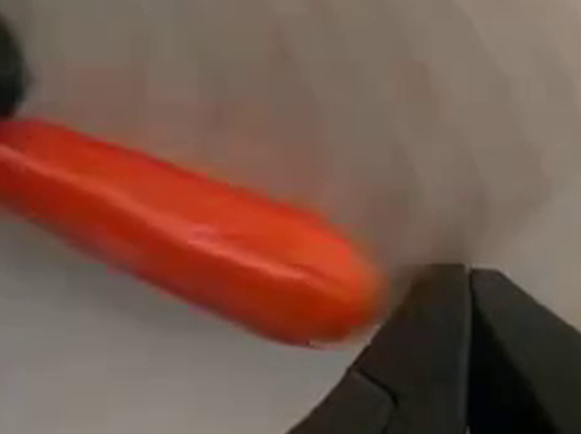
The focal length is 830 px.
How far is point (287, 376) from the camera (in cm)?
11.9
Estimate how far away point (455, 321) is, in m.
0.09
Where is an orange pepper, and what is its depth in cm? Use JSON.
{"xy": [224, 244], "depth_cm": 9.0}
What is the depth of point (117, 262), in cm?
9.0
